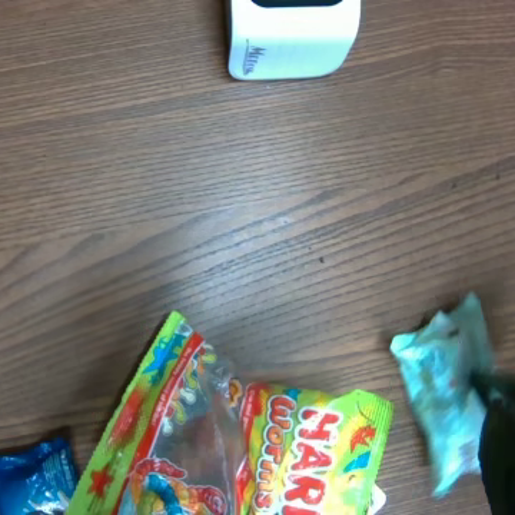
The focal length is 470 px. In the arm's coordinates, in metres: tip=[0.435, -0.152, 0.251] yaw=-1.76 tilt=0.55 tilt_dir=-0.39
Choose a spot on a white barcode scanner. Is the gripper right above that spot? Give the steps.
White barcode scanner: pixel (291, 35)
Going straight down, the gripper lands at: (186, 333)
Offset right in the image ≈ 0.064 m
Offset up in the image ≈ 0.203 m
Image right, in the arm's axes = (cos(yaw), sin(yaw)) = (cos(-1.76), sin(-1.76)) = (-0.188, -0.982)
Image up, in the arm's axes = (-sin(yaw), cos(yaw)) = (0.982, -0.188)
Move = offset right × image right + offset up × image up = 0.064 × (-0.188, -0.982) + 0.203 × (0.982, -0.188) = (0.187, -0.101) m
New position = tip + move = (0.435, -0.152) + (0.187, -0.101) = (0.622, -0.253) m
Length of the move = √(0.187² + (-0.101)²) = 0.213 m
Lined up (within 0.02 m)? 0.213 ≥ 0.02, so no
